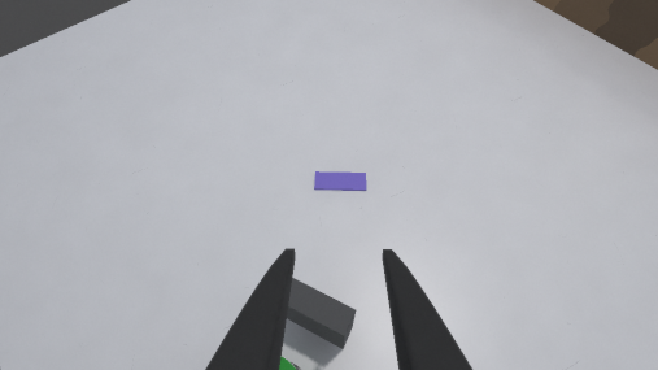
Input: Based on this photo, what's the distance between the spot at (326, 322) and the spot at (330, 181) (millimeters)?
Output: roughly 199 millimeters
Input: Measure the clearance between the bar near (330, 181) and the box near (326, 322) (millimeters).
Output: roughly 128 millimeters
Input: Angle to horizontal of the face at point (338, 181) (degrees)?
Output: roughly 0°
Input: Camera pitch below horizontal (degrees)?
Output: roughly 63°
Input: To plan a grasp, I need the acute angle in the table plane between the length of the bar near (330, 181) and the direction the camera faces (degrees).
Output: roughly 86°
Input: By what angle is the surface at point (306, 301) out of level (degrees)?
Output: roughly 0°
